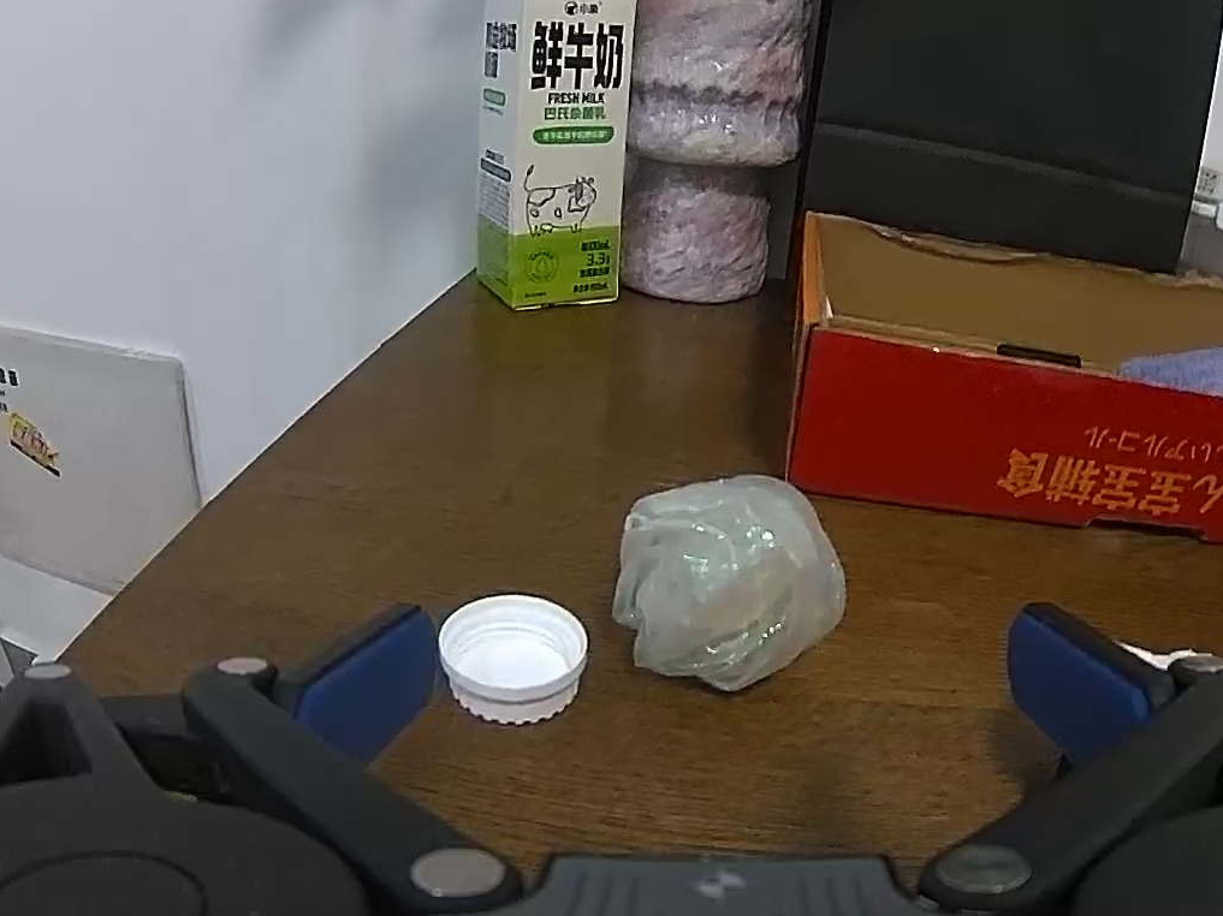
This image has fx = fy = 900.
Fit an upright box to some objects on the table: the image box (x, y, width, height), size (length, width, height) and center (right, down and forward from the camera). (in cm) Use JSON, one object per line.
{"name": "white plastic cap", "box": [439, 595, 149, 129], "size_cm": [3.8, 3.4, 1.7], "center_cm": [-2.8, 5.8, 24.6]}

